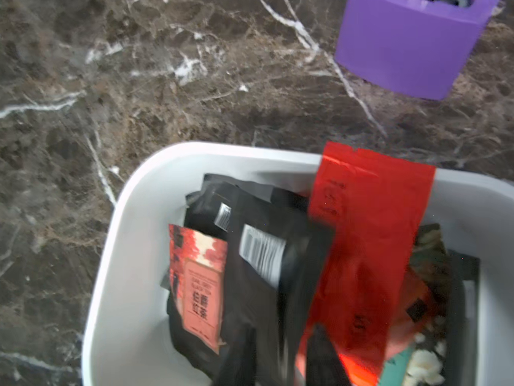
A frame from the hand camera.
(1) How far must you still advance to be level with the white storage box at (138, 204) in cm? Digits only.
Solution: 8.0
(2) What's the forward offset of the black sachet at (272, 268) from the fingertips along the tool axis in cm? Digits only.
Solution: 3.3
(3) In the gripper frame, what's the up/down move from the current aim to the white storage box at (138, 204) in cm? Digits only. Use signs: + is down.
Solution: -0.4
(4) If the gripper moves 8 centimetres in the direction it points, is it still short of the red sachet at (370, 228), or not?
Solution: No
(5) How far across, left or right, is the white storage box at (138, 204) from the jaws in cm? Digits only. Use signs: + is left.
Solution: 9.1
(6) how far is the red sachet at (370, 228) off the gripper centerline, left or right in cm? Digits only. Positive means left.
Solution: -4.4
